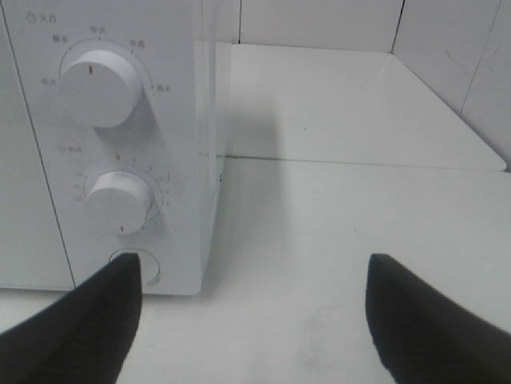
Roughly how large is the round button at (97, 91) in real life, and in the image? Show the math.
Real size ~ 4.0 cm
Edges: (73, 116), (128, 61)
Apparent size = sqrt((128 - 73)**2 + (116 - 61)**2) = 78 px
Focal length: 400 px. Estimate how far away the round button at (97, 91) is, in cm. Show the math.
Distance from the camera = focal length * real size / apparent size = 400 * 4.0 / 78 = 20.5 cm
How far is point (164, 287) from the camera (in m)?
0.30
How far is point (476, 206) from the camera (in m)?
0.47
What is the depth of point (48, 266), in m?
0.29
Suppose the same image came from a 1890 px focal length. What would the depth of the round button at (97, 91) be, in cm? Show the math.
Distance from the camera = focal length * real size / apparent size = 1890 * 4.0 / 78 = 96.9 cm
